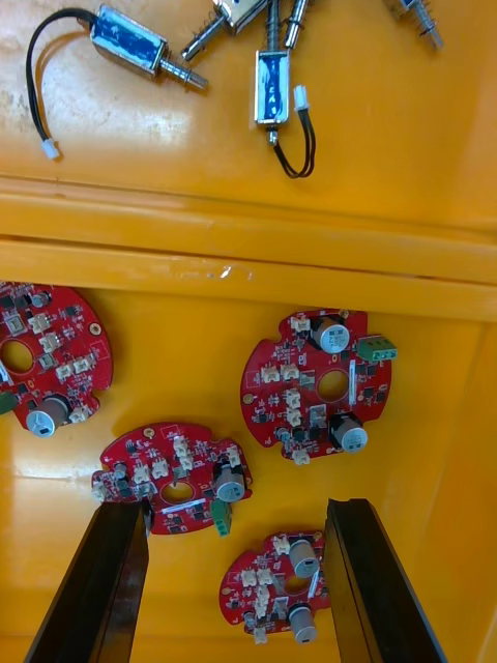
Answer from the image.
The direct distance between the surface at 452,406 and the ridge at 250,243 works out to eighteen centimetres.
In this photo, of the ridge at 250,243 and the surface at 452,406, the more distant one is the surface at 452,406.
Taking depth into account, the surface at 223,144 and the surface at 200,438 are sixteen centimetres apart.
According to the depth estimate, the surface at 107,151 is twenty centimetres from the camera.
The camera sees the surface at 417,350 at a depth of twenty-four centimetres.
